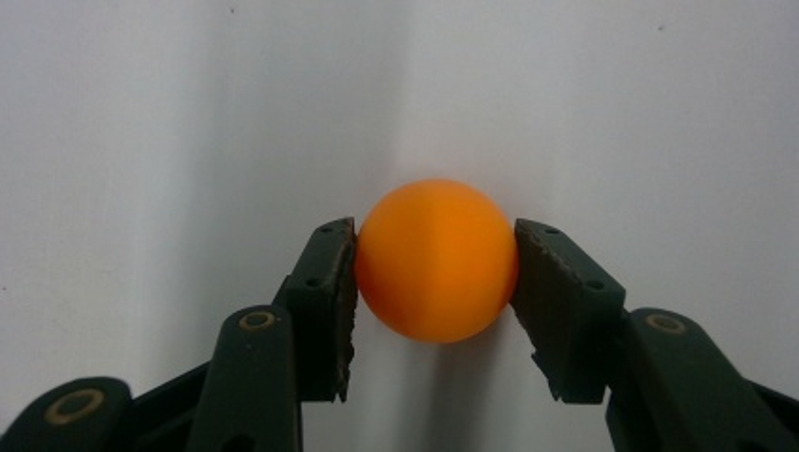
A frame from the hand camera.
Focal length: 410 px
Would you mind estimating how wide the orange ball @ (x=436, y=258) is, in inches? 1.3
